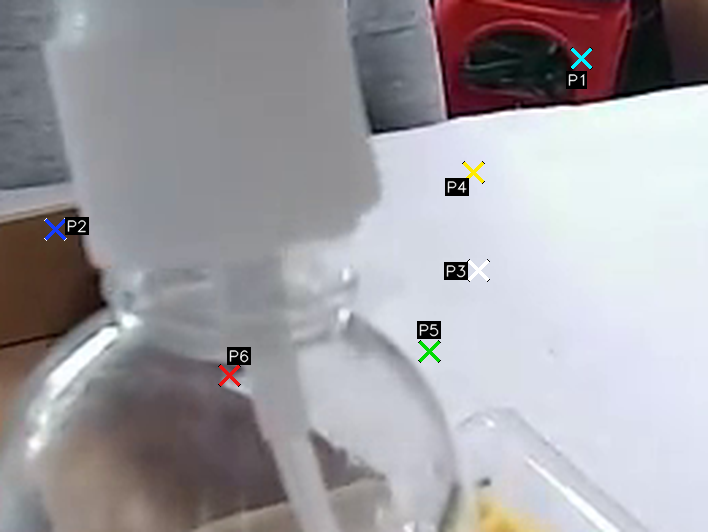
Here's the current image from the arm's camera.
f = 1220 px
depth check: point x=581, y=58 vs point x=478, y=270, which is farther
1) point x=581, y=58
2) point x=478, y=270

1

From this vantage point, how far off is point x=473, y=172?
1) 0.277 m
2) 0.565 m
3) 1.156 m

2

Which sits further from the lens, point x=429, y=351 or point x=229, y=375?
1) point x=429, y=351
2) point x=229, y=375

1

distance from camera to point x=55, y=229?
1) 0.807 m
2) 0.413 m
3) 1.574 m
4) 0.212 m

2

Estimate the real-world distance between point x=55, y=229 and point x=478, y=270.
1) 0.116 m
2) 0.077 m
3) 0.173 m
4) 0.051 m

3

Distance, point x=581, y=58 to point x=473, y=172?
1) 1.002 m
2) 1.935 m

1

